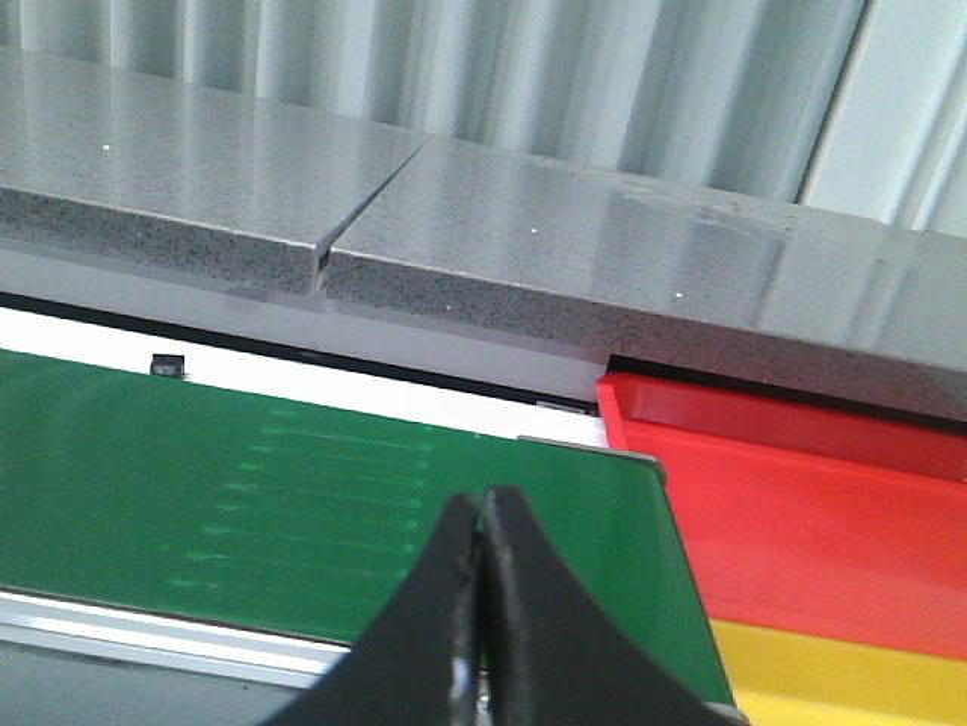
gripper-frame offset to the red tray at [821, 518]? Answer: Right by 219 millimetres, down by 208 millimetres and forward by 326 millimetres
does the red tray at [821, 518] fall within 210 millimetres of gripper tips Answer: No
